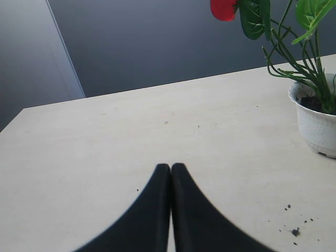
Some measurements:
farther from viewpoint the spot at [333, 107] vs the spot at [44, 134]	the spot at [44, 134]
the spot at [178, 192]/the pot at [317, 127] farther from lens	the pot at [317, 127]
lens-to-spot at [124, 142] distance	50.7cm
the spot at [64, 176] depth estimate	45.5cm
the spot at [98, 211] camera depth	36.9cm
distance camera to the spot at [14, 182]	46.4cm
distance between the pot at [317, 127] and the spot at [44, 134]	54.6cm
